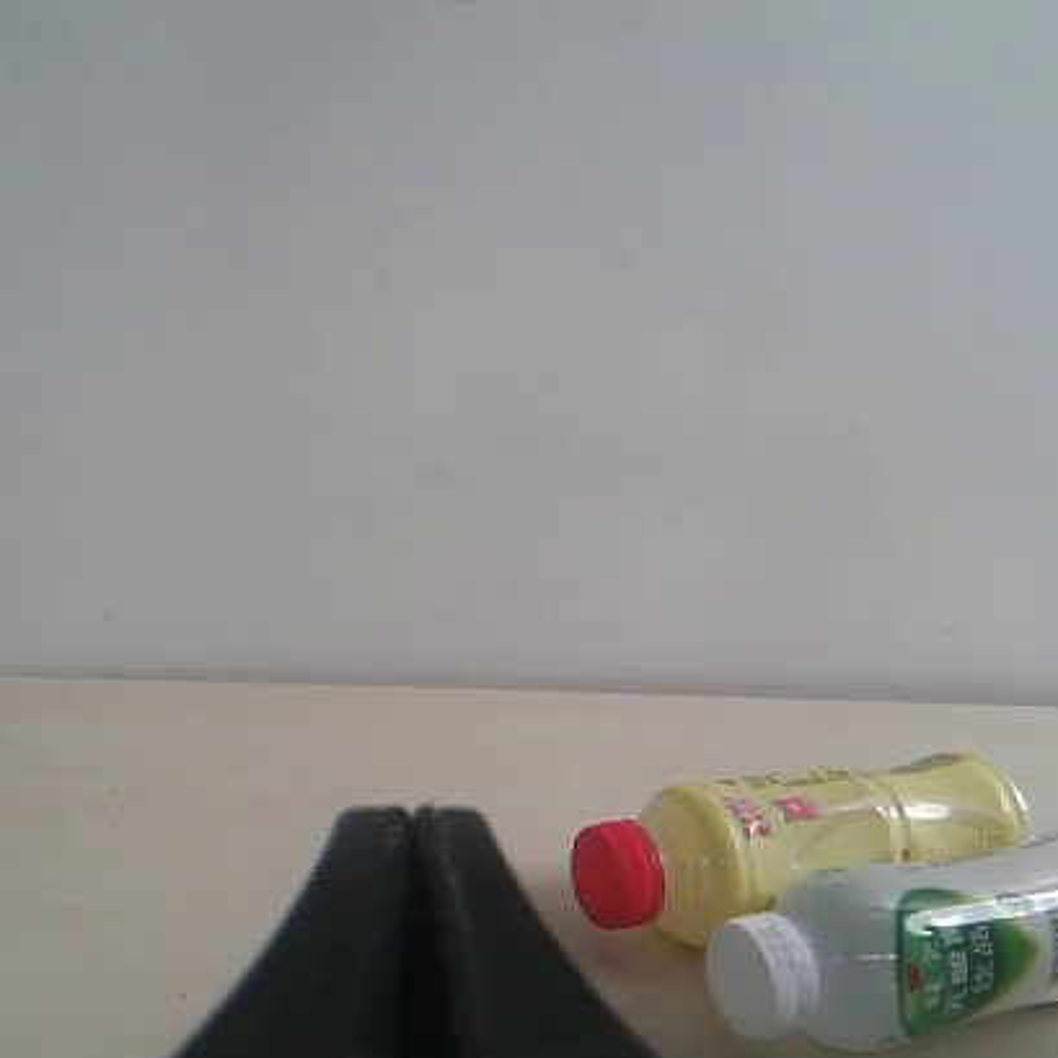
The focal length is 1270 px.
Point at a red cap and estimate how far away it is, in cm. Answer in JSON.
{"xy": [616, 873], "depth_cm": 49.1}
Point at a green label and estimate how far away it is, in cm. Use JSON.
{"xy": [963, 958], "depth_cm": 44.6}
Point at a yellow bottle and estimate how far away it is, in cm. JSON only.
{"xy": [710, 854], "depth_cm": 48.9}
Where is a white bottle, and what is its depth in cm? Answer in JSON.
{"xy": [870, 958], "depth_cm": 43.6}
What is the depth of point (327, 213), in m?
0.636
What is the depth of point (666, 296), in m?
0.679
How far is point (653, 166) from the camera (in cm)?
65.2
